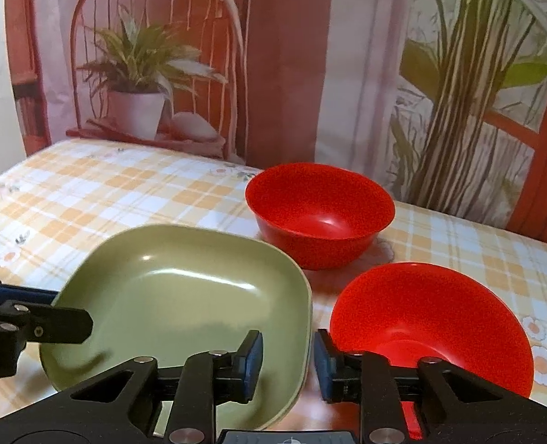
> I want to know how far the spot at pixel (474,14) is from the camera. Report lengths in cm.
28.6 cm.
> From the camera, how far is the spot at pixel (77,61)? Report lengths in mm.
560 mm.
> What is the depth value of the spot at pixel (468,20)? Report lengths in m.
0.294 m.
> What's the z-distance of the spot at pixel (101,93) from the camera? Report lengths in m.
0.579 m.
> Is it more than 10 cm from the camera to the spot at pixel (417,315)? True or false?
True.
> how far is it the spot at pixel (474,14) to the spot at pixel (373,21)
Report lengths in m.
0.126 m.
